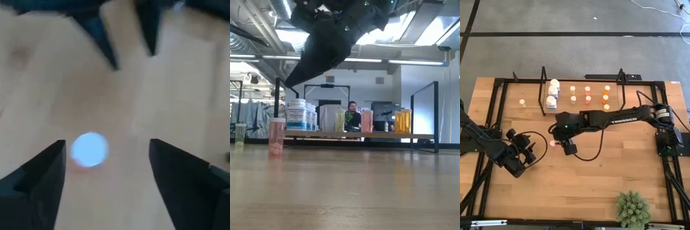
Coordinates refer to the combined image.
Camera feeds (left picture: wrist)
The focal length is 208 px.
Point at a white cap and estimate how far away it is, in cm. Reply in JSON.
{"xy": [89, 150], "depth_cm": 15.9}
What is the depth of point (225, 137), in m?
0.26
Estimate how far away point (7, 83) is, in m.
0.24
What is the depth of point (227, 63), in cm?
30.9
